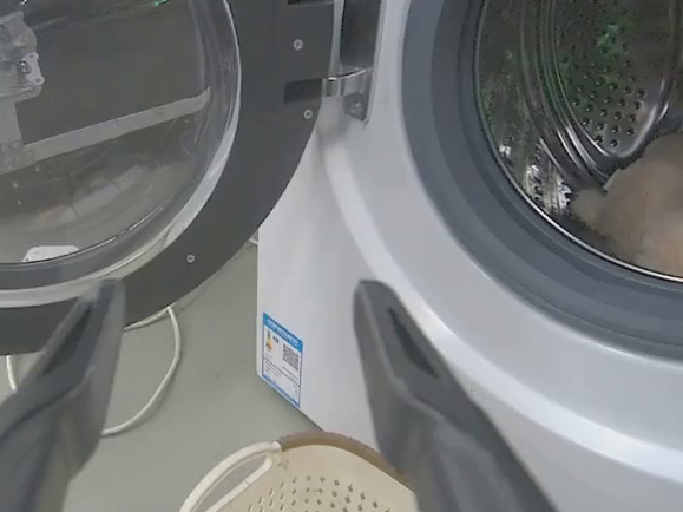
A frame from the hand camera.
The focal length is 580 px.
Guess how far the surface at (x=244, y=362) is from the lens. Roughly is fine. 82cm
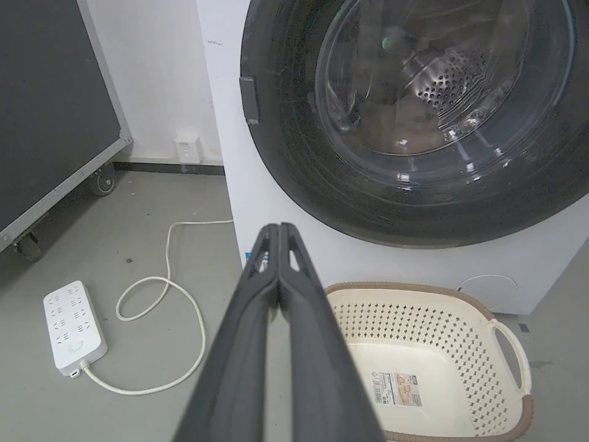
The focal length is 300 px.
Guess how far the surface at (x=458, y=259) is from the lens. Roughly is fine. 56cm
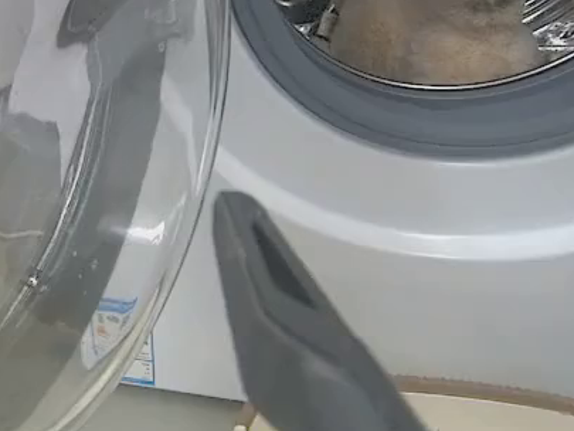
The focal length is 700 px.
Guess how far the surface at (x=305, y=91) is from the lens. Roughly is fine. 54cm
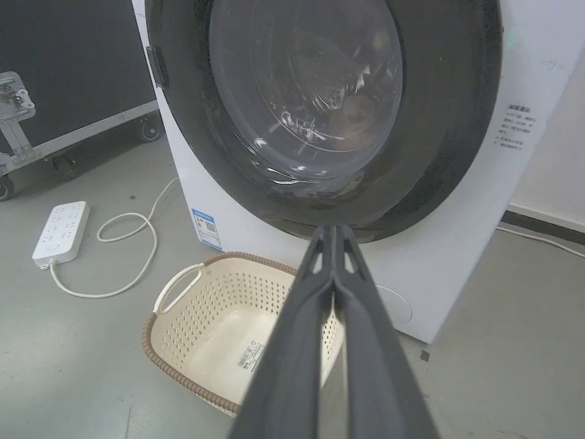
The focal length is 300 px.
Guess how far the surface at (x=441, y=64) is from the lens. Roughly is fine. 27cm
